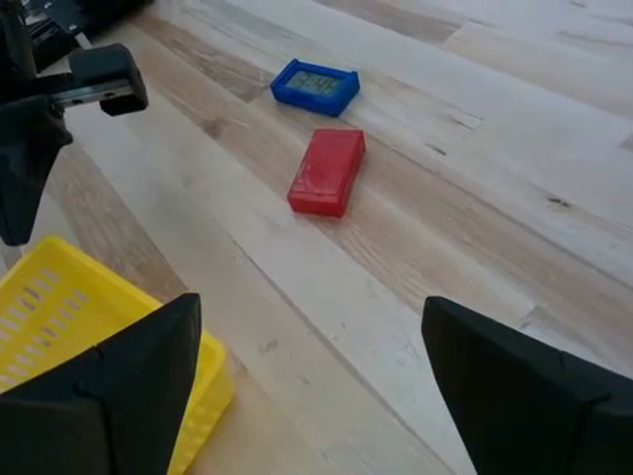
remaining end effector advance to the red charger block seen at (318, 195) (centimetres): 16.5
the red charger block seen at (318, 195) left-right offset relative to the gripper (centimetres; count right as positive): 1.8
